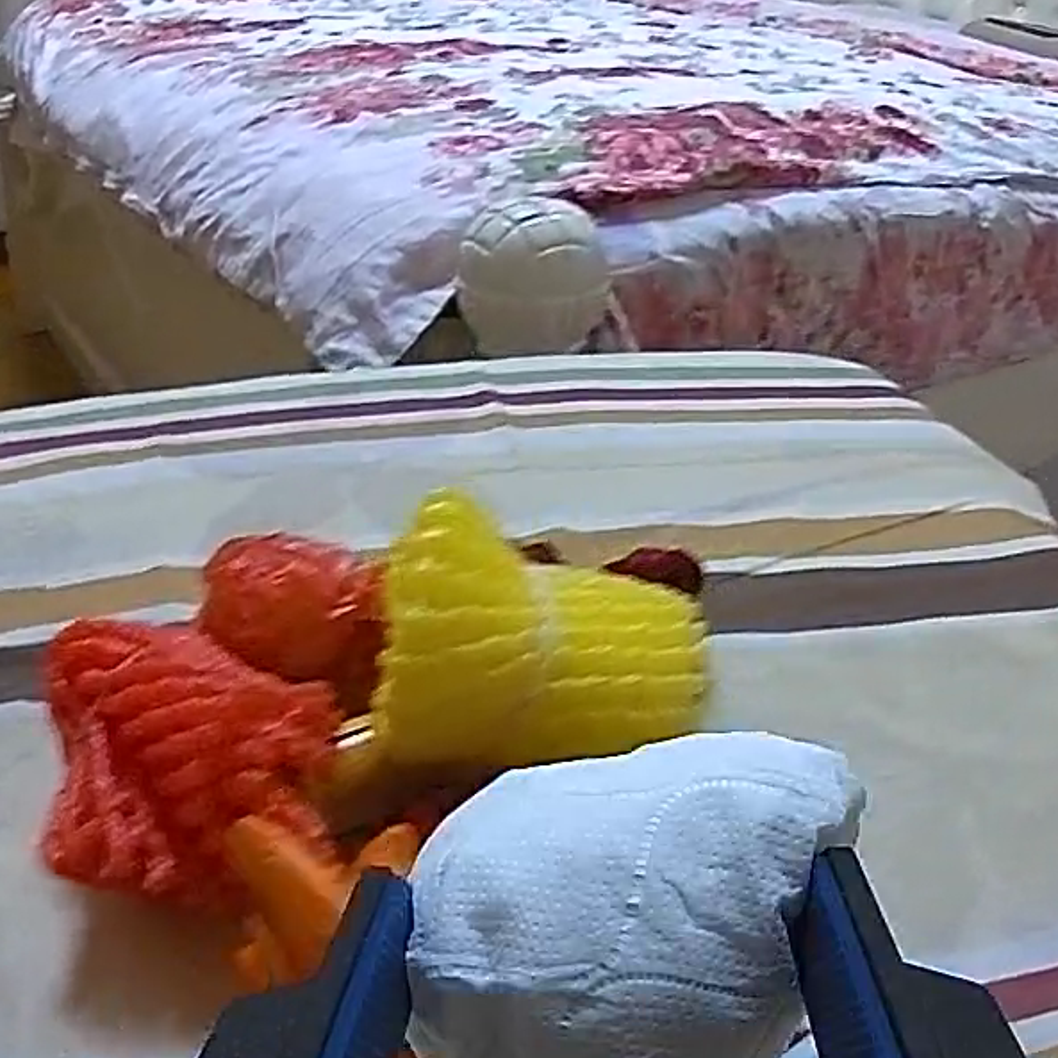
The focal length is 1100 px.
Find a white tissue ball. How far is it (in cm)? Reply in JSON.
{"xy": [603, 966], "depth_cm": 10.9}
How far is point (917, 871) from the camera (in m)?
0.239
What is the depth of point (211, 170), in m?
0.846
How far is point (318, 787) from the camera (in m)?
0.203
